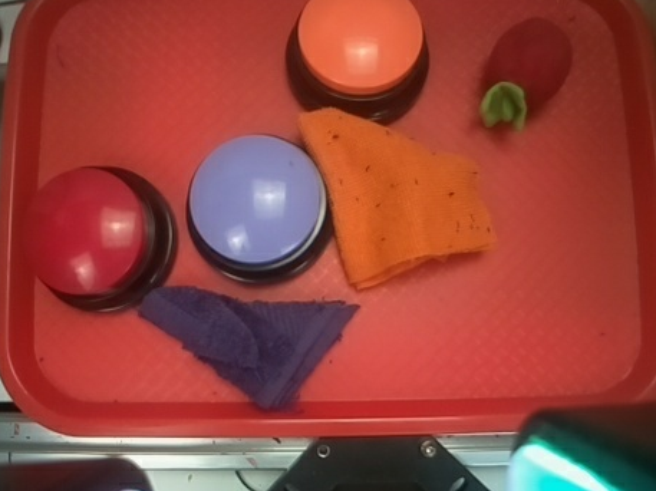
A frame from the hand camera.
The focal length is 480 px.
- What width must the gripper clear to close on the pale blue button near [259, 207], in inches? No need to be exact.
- ~3 inches
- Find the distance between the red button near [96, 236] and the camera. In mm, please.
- ~257 millimetres
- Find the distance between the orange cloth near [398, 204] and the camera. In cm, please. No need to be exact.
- ~26 centimetres
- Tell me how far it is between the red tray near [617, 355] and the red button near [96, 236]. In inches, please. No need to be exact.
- ~13 inches
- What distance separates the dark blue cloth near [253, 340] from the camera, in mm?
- ~278 millimetres
